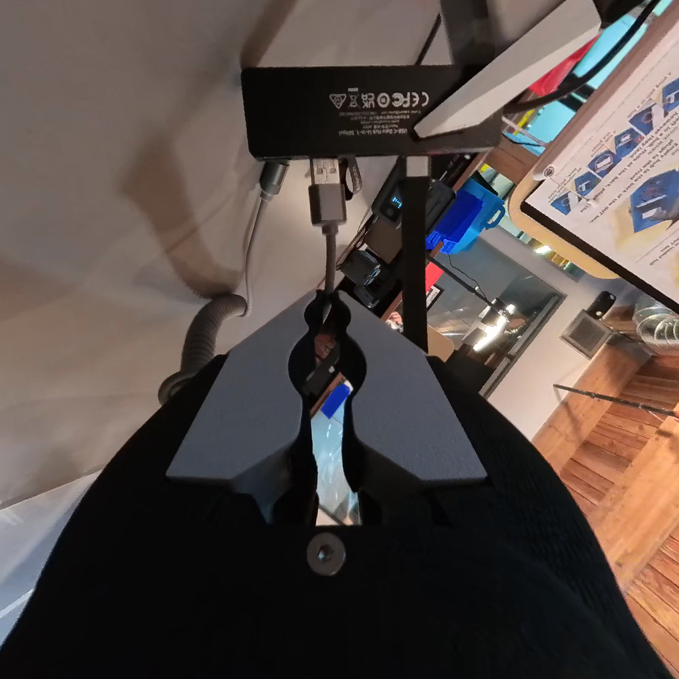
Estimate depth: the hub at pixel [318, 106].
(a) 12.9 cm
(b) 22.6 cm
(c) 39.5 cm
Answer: a
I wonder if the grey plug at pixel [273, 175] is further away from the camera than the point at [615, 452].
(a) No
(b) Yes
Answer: a
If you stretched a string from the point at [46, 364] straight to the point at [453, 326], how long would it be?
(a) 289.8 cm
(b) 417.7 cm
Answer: b
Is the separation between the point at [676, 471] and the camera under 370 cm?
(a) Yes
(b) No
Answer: a
